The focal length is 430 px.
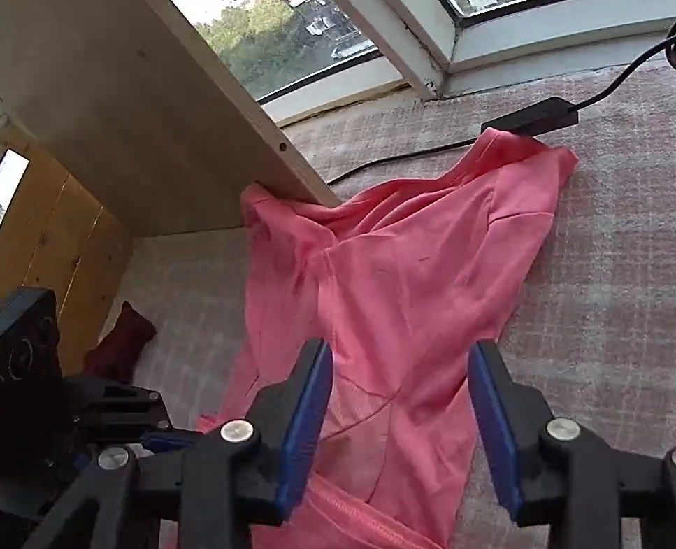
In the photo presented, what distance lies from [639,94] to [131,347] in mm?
621

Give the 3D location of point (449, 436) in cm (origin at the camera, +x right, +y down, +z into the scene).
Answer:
(6.2, 9.6, 23.2)

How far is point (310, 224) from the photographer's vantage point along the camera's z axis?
336 millimetres

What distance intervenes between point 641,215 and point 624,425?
0.118 metres

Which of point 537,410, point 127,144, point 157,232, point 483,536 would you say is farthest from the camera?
point 157,232

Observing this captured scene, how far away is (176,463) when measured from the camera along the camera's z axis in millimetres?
79

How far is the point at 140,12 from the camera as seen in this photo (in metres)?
0.235

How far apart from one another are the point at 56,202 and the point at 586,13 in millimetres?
772

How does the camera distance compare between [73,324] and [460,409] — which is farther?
[73,324]

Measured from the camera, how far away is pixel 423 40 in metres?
0.317

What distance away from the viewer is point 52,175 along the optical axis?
598 mm

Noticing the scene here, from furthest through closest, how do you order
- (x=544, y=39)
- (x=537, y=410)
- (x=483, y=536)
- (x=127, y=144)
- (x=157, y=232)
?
1. (x=157, y=232)
2. (x=127, y=144)
3. (x=544, y=39)
4. (x=483, y=536)
5. (x=537, y=410)

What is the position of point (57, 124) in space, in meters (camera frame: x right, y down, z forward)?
(-0.357, -0.172, 0.428)

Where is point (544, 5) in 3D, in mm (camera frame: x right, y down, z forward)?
(175, -235, 290)

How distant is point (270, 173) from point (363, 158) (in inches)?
3.99

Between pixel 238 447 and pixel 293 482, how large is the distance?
13 millimetres

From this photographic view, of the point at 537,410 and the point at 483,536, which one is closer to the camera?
the point at 537,410

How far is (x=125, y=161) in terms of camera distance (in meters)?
0.442

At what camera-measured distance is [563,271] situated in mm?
221

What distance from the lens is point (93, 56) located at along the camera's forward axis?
0.292m

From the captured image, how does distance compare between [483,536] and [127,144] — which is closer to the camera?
[483,536]

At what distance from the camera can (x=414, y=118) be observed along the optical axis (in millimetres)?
375
